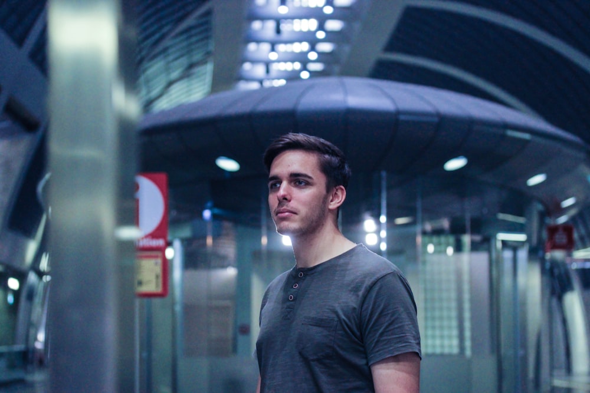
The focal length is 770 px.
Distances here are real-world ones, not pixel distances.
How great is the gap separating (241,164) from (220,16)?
72.5 ft

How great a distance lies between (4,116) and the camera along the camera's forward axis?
2112 cm

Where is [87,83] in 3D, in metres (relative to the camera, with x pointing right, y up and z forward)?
(-0.35, 0.19, 1.30)

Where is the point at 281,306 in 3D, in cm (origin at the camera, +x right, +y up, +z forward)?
(-4, -33, 232)

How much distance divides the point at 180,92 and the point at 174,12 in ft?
55.2

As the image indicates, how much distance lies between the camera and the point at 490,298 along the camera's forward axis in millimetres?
11797

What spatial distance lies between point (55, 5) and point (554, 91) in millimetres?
31980

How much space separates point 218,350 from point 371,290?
954 centimetres

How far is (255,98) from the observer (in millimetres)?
10602

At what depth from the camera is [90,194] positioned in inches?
49.8

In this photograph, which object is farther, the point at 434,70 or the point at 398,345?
the point at 434,70

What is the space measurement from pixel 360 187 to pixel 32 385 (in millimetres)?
12999

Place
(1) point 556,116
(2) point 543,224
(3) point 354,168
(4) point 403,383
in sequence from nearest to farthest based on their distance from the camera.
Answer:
(4) point 403,383, (3) point 354,168, (2) point 543,224, (1) point 556,116

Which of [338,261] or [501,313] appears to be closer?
[338,261]

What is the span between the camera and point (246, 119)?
10.0m

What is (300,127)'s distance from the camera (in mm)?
10039

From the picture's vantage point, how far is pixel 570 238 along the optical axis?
14945mm

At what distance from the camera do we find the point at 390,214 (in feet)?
37.8

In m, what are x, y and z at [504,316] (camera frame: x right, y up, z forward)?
(3.21, -1.84, 11.82)

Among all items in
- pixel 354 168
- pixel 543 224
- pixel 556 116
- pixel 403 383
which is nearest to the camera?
pixel 403 383

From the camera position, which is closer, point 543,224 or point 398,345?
point 398,345

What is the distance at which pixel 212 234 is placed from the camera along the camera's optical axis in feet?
38.1

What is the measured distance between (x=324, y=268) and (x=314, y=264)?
58mm
